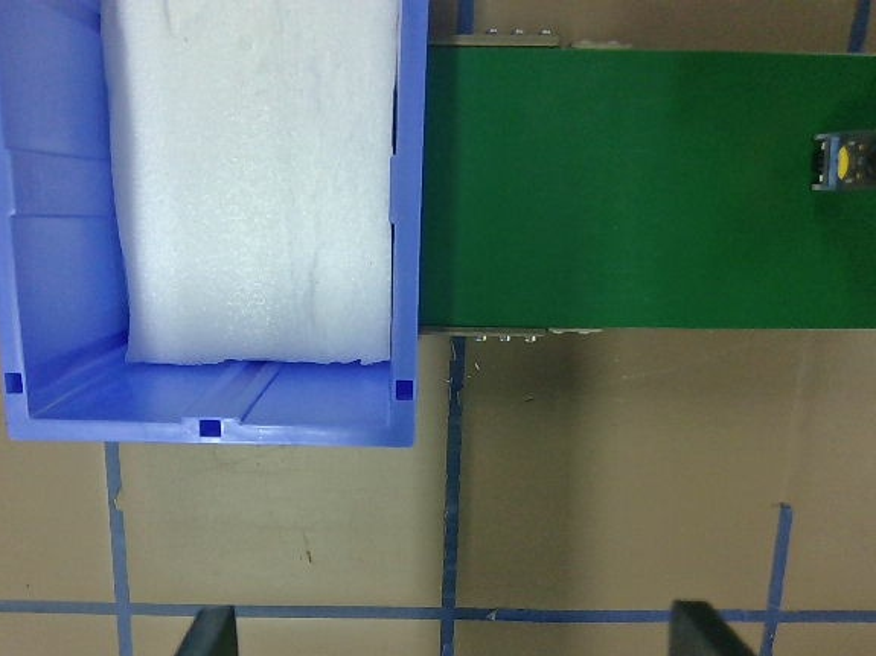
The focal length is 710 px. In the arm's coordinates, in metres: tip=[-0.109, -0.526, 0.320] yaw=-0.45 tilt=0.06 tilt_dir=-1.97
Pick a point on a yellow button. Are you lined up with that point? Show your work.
Yellow button: pixel (841, 162)
Spot straight below the gripper: (419, 418)
Offset right in the picture ≈ 0.229 m
Offset up in the picture ≈ 0.123 m
Picture right, in the arm's axes = (cos(yaw), sin(yaw)) = (cos(-0.45), sin(-0.45)) = (0.900, -0.435)
Picture up, in the arm's axes = (-sin(yaw), cos(yaw)) = (0.435, 0.900)
Move = offset right * picture right + offset up * picture up = 0.229 * (0.900, -0.435) + 0.123 * (0.435, 0.900) = (0.260, 0.011) m
New position = tip + move = (-0.109, -0.526) + (0.260, 0.011) = (0.151, -0.515) m
Distance to move = sqrt(0.260^2 + 0.011^2) = 0.260 m
Lined up (within 0.02 m)? 0.260 >= 0.02, so no
